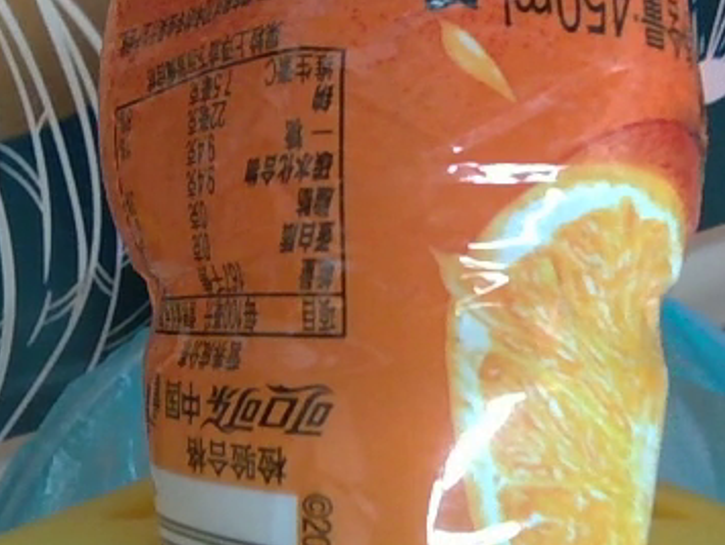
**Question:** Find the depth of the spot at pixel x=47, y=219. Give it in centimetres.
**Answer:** approx. 37.8 cm

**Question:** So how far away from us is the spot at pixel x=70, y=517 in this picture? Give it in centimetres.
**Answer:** approx. 8.0 cm

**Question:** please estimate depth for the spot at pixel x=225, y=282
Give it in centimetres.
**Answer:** approx. 6.1 cm

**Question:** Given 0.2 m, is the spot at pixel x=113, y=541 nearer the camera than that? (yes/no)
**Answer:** yes

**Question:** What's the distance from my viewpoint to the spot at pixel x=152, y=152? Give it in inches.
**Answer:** approx. 2.6 in

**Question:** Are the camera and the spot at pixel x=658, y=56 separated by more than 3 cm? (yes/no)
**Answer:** yes

